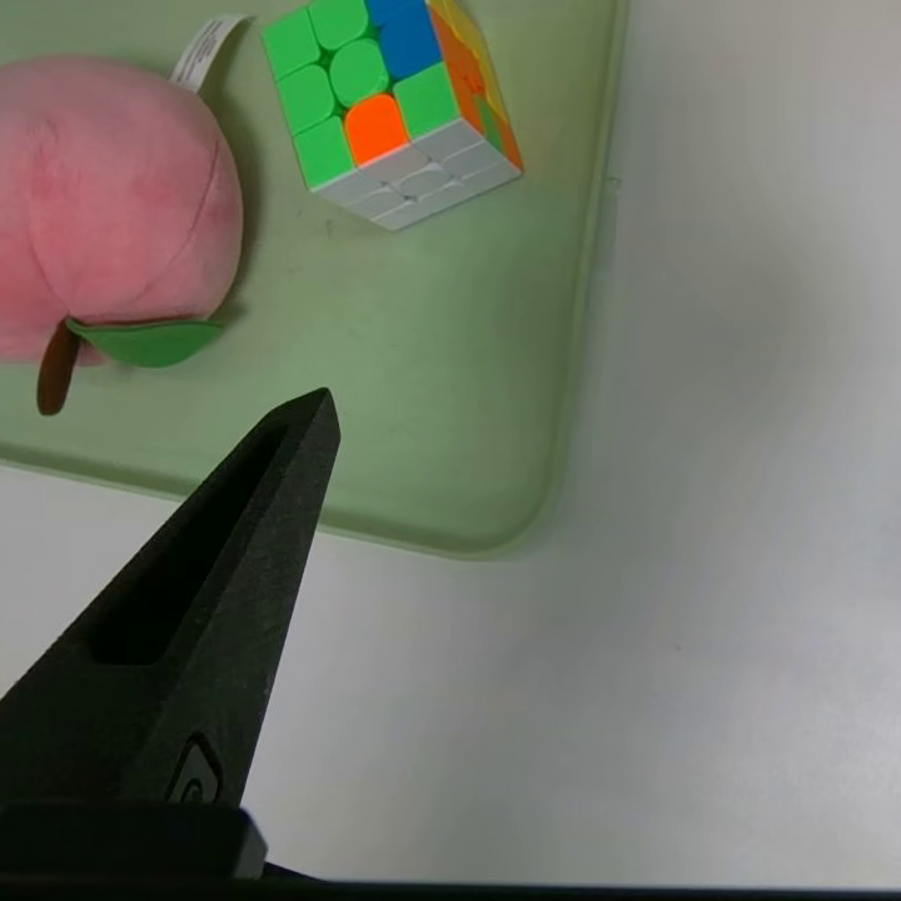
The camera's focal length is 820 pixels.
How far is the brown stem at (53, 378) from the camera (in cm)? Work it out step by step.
Real size ≈ 3.3 cm
Edge pixels: (43, 415), (68, 329)
Size in the image = √((68 - 43)² + (415 - 329)²) = 90 px
Distance = focal length · real size / size in the image = 820 · 3.3 / 90 = 30.1 cm
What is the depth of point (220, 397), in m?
0.328
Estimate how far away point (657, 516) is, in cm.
28.2
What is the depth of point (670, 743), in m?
0.283
